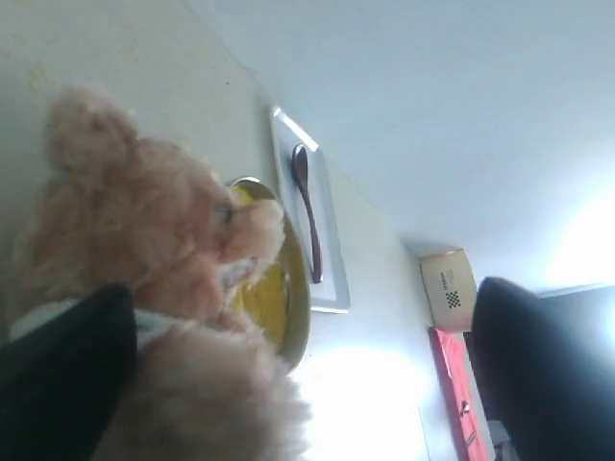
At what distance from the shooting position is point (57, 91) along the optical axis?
0.935 ft

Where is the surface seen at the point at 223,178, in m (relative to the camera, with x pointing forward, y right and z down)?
(0.443, -0.077, -0.029)

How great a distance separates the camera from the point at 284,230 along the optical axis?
0.411m

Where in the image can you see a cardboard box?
(447, 289)

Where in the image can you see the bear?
[145,231]

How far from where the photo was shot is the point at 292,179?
0.597 metres

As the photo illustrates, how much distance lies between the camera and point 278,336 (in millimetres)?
367

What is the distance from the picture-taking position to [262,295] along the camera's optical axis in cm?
36.9

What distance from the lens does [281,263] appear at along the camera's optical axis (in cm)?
40.4

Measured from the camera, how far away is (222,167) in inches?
17.61

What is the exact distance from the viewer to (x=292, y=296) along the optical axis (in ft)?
1.317
